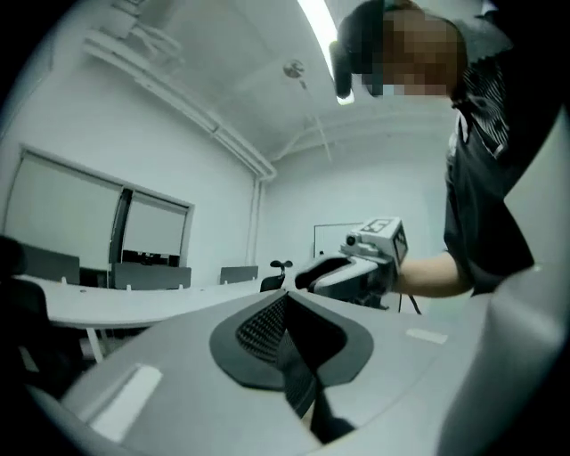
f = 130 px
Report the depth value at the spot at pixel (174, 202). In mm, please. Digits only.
1425
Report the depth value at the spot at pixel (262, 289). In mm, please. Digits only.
1486
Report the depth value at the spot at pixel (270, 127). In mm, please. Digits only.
2376
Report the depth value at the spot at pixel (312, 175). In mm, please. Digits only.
2553
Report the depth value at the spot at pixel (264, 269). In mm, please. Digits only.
2482
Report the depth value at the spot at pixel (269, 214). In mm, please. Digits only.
2740
